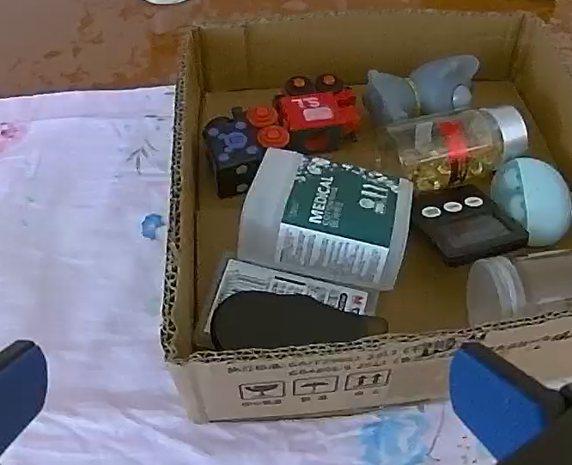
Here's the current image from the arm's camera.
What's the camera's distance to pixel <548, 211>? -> 35.0 cm
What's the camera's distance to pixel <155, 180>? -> 41.2 cm
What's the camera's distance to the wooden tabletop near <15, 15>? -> 54.0 cm
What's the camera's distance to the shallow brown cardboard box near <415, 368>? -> 28.0 cm
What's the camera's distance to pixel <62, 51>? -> 50.6 cm
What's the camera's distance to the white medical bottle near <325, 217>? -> 31.1 cm
